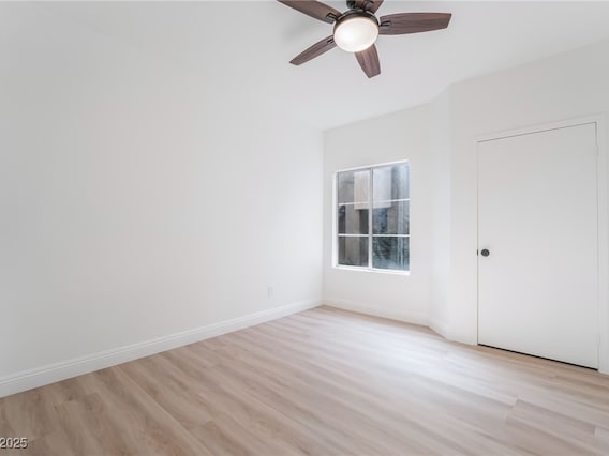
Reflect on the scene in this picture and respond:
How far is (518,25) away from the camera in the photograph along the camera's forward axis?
2234 millimetres

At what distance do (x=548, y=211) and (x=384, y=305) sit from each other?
2.11 meters

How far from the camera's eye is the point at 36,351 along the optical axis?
7.32 ft

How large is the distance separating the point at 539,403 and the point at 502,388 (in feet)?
0.76

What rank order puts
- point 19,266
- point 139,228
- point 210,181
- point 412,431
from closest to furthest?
point 412,431
point 19,266
point 139,228
point 210,181

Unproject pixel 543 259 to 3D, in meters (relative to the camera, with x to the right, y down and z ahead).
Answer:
(2.18, 0.29, 2.68)

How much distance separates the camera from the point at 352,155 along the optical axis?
438 cm

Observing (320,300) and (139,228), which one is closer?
(139,228)

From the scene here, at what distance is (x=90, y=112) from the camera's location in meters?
2.46

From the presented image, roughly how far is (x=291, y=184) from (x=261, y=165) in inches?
22.7

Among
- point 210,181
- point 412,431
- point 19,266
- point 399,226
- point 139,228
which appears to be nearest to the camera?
point 412,431

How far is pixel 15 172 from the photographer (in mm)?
2139

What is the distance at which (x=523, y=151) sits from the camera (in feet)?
9.10

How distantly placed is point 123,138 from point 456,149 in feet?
10.6

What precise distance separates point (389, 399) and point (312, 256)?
2654mm

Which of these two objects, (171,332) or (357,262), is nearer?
(171,332)

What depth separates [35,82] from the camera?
7.25 ft

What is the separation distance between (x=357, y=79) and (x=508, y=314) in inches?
110

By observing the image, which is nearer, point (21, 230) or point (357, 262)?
point (21, 230)

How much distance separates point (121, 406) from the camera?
1988 millimetres

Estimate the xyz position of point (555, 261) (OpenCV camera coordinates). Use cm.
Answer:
(225, 30, 262)

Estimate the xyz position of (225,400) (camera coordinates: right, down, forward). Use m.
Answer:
(-0.53, 1.18, 2.04)

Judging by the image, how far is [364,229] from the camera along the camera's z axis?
14.3 ft
